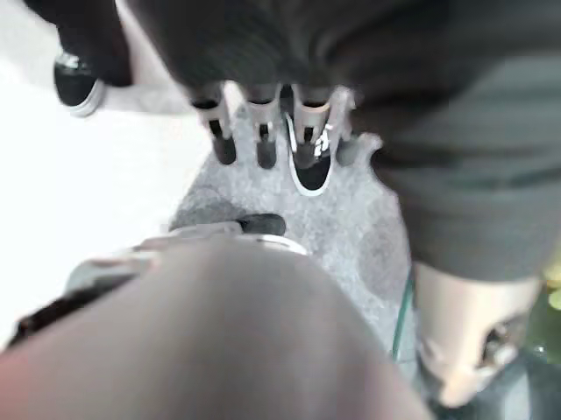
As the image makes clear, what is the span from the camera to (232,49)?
0.233 ft

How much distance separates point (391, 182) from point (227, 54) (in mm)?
55

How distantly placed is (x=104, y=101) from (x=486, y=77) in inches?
27.26

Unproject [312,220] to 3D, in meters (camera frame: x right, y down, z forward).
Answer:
(0.069, -0.010, 0.761)

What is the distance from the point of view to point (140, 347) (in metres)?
0.100

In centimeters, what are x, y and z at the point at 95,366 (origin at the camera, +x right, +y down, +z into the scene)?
(-6.5, 4.8, 9.3)

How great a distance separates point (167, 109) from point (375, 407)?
65.2cm

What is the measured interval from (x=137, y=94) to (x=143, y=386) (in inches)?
25.20

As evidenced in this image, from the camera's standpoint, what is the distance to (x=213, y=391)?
0.296 ft

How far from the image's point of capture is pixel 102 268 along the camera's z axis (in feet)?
0.480

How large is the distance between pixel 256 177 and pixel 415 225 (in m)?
0.626

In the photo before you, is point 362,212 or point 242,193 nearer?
point 242,193

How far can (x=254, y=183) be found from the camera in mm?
676

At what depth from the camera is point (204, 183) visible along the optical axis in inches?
25.04

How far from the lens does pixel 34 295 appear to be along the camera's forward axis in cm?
57.7

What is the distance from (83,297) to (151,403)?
7.2 cm

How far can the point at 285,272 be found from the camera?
0.479 ft

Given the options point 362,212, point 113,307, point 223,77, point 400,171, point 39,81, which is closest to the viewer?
point 400,171

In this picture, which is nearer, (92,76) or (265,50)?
(265,50)

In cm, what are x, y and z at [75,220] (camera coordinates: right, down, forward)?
(-44.3, -0.9, 57.6)

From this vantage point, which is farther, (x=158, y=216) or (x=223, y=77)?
(x=158, y=216)

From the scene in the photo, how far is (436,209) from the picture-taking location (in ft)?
0.202

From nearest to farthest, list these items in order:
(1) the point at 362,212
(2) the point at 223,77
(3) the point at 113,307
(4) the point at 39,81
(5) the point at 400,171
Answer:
(5) the point at 400,171 < (2) the point at 223,77 < (3) the point at 113,307 < (4) the point at 39,81 < (1) the point at 362,212
